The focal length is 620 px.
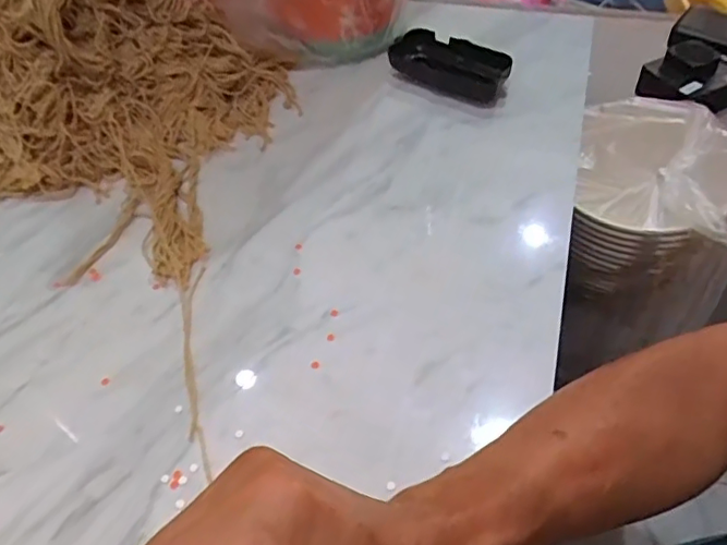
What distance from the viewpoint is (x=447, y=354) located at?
0.400 meters

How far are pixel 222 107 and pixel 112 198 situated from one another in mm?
125

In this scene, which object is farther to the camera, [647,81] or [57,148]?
[647,81]

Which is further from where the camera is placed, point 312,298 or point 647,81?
point 647,81

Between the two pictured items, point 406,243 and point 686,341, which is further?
point 406,243

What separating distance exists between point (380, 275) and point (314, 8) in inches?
10.50

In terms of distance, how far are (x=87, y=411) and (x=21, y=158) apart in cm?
23.1

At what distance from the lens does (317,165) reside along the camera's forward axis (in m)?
0.513

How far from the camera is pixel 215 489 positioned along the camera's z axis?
0.228m

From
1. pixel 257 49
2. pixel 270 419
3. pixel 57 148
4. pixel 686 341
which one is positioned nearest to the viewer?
pixel 686 341

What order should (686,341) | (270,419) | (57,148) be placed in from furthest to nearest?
(57,148)
(270,419)
(686,341)

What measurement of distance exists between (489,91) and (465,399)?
0.954ft

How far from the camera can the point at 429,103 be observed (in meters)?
0.544

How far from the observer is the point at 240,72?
56.1cm

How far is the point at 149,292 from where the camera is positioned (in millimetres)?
447

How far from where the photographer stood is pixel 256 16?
1.868 feet

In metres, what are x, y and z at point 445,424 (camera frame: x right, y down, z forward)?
(0.050, 0.092, 0.370)

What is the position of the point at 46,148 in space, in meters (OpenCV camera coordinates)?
(-0.255, -0.100, 0.514)

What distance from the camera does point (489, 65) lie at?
543 millimetres

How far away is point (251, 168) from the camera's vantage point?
0.519 m

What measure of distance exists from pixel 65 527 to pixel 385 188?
0.307 meters

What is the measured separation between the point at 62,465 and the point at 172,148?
0.266 metres

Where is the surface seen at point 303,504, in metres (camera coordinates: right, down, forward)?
(-0.020, 0.078, 0.210)
